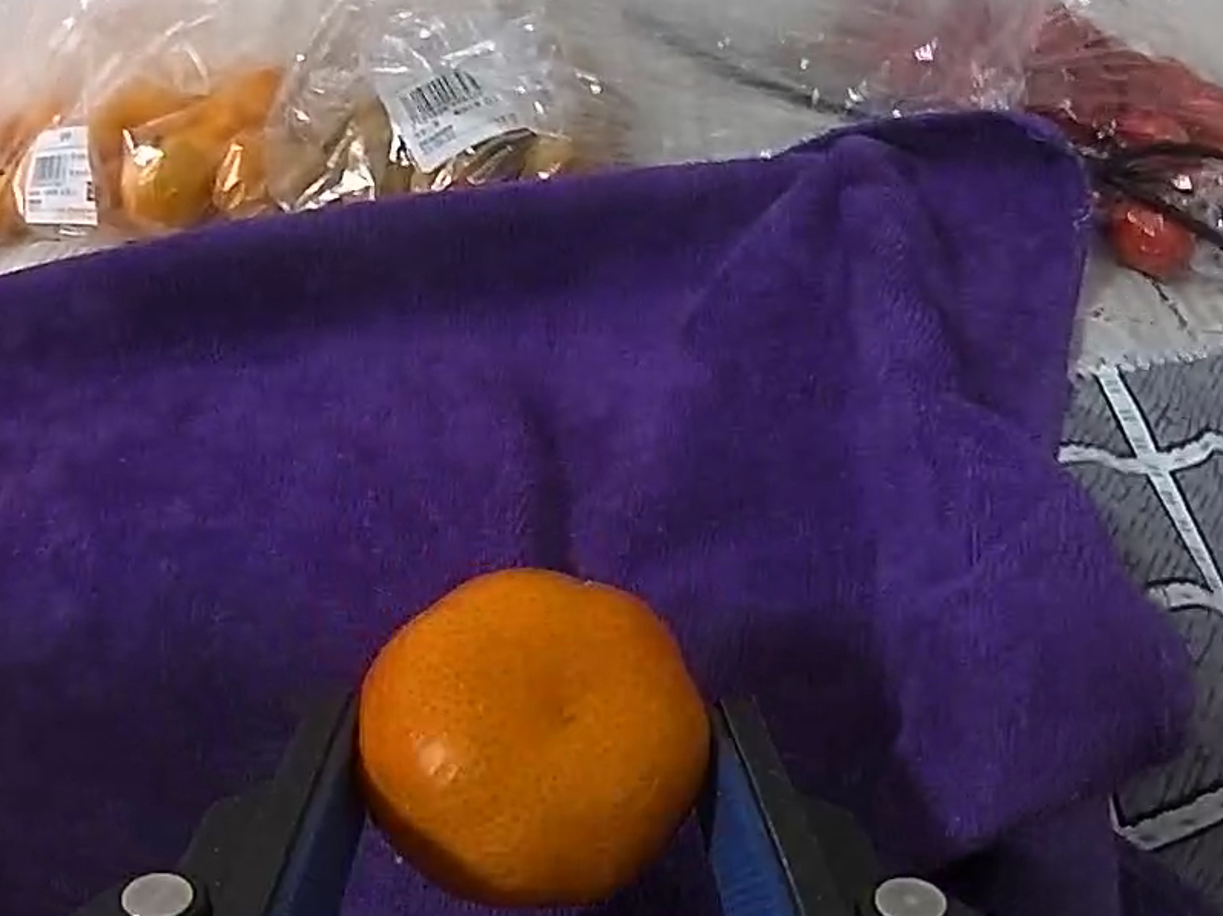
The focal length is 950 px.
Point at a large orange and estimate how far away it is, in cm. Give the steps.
Pixel: (534, 728)
Endpoints: (359, 737), (708, 737)
Size in the image = 708 − 359 = 349 px
Real size ≈ 4.1 cm
Distance from the camera = focal length × real size ÷ size in the image = 950 × 4.1 ÷ 349 = 11.2 cm
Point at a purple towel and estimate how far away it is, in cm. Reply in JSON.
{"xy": [49, 540], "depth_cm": 20.6}
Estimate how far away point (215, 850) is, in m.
0.085
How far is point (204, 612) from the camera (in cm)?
18.3
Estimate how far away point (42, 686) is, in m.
0.176
